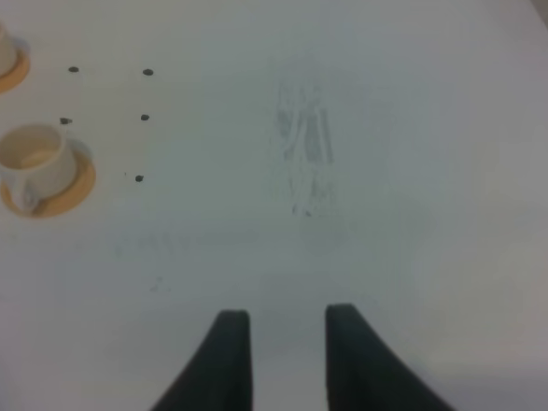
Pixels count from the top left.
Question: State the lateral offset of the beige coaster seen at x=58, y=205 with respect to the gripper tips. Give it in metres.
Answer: Maybe 0.160 meters to the left.

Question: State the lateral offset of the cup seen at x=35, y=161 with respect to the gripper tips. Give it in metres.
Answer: Maybe 0.185 meters to the left.

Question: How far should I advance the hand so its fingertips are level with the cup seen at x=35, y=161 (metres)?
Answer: 0.335 meters along the approach axis.

